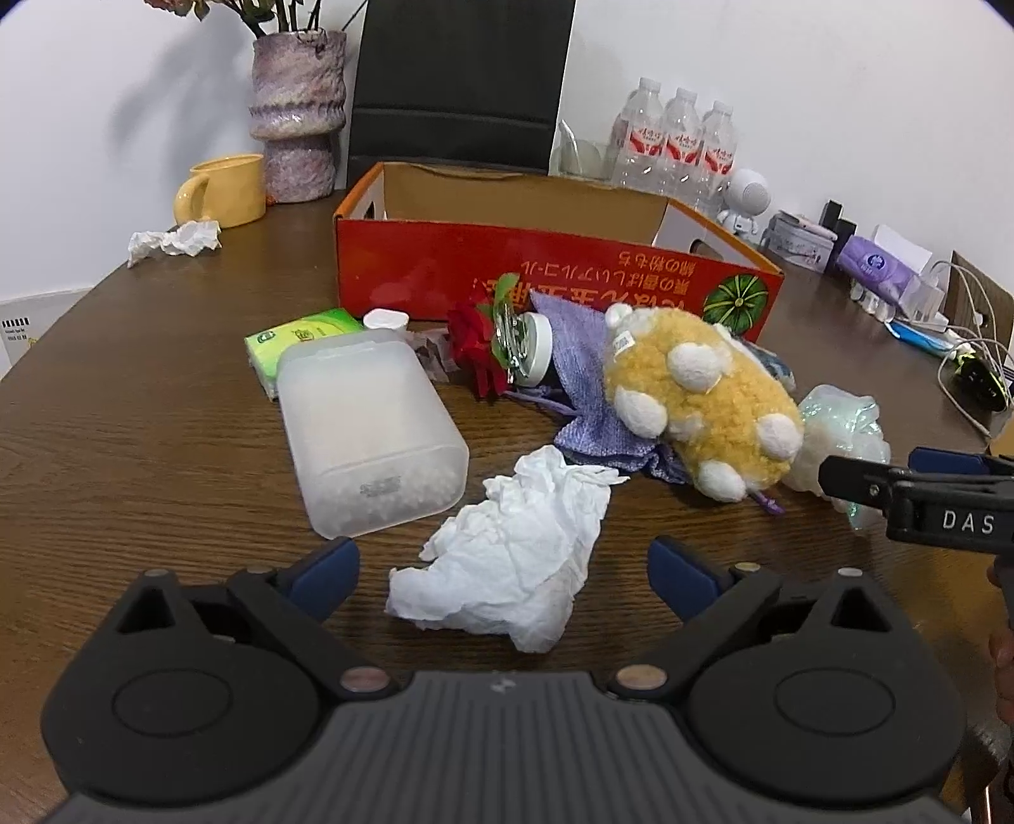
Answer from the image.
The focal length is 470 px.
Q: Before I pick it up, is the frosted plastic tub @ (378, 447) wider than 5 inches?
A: nope
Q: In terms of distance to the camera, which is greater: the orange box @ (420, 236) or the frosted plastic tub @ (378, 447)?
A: orange box
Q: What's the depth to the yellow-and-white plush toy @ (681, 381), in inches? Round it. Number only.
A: 7
